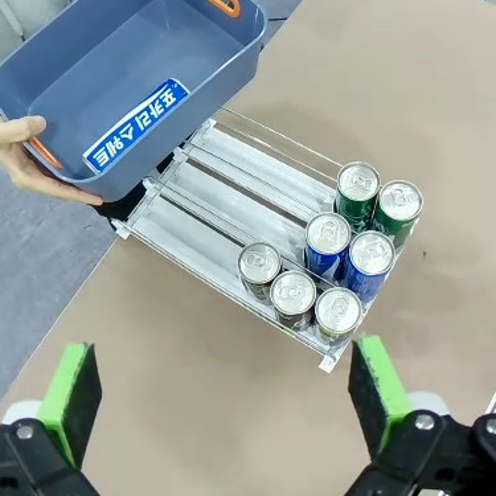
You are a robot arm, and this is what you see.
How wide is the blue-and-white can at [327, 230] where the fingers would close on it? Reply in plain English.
About 4.6 centimeters across.
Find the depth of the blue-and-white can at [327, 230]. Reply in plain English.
About 53.0 centimeters.
